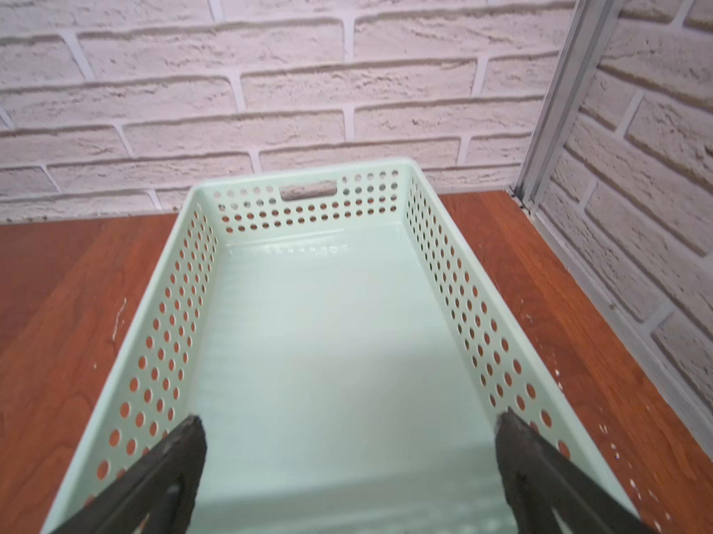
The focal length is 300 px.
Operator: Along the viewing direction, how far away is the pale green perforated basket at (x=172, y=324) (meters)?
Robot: Maybe 0.253 m.
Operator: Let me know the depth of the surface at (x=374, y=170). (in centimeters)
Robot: It's about 35.2 cm away.
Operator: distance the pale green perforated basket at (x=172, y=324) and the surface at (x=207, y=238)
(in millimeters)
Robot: I'd say 120 mm.
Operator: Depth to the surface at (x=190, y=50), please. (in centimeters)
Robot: Around 35.3 cm.
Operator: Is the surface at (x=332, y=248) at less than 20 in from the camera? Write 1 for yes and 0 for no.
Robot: 1
